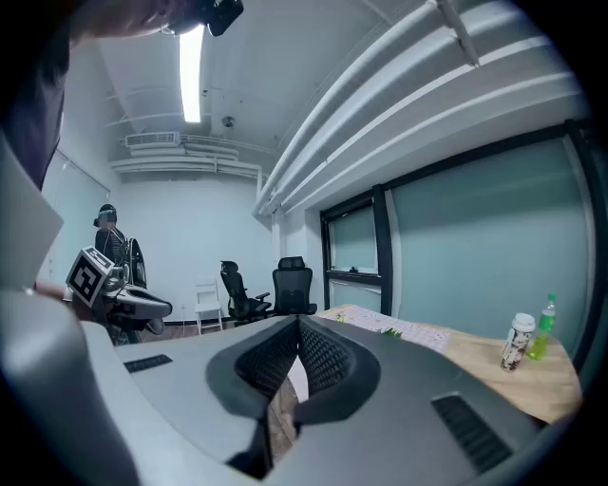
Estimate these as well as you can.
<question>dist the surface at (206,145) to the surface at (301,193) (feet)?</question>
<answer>5.9</answer>
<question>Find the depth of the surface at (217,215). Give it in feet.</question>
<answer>7.6</answer>
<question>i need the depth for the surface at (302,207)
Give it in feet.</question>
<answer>6.6</answer>
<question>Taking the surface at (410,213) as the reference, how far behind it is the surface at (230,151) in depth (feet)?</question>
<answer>3.3</answer>
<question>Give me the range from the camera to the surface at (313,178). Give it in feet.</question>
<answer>5.0</answer>
